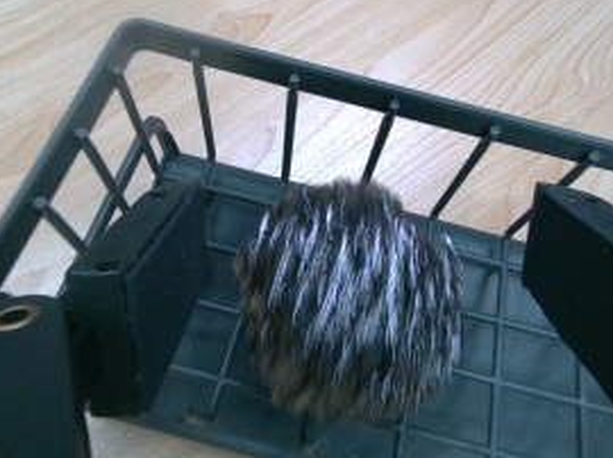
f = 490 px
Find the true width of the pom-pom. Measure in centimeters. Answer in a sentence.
To grasp the pom-pom, the gripper must open about 5.3 cm.
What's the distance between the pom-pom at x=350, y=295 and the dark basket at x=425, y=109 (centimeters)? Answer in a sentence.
Between the pom-pom and the dark basket, the distance is 5.3 cm.
